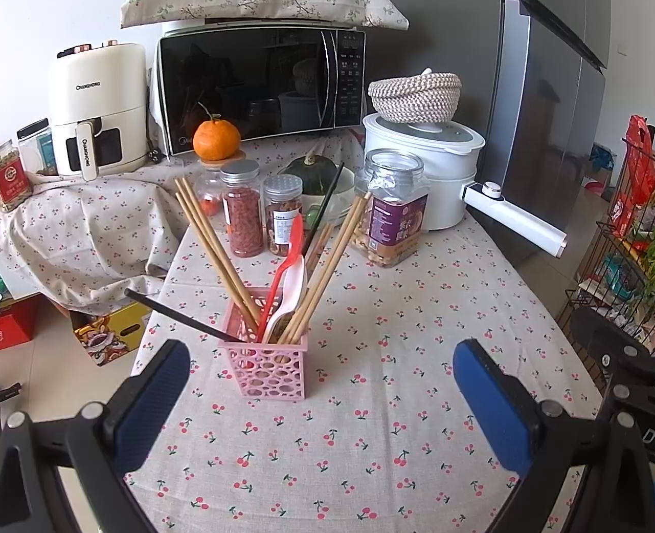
Distance of the holder stand spice jars located at 245,209 from the lens?
Approximately 44.3 centimeters.
Under 40 centimeters from the camera, the pink perforated holder located at 266,367? (Y/N)
Y.
distance from camera to the microwave located at 257,86?
Approximately 54.6 centimeters.
Is point 290,445 nearer the camera than the green squash located at 314,173 is? (Y/N)
Y.
Which is closest to the camera between the nut jar located at 393,209 and the cherry-print tablecloth located at 334,444?
The cherry-print tablecloth.
